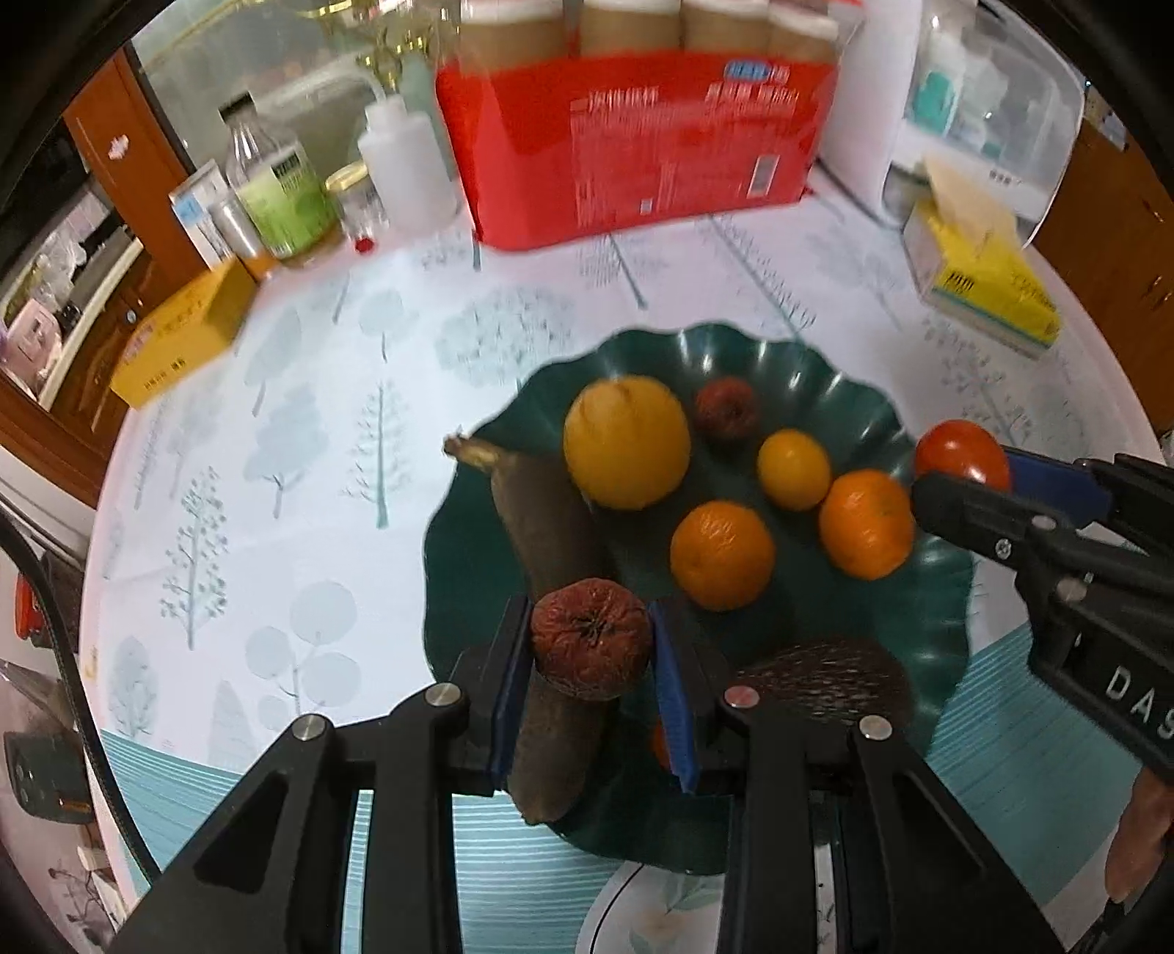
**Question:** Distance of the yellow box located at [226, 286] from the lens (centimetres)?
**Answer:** 28.8cm

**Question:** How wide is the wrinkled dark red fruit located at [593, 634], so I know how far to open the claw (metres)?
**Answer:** 0.029m

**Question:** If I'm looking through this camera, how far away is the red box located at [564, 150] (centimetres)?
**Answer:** 21.1cm

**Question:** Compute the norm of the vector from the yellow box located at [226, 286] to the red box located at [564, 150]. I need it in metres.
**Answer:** 0.332m

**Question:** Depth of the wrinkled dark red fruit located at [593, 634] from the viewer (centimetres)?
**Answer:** 10.3cm

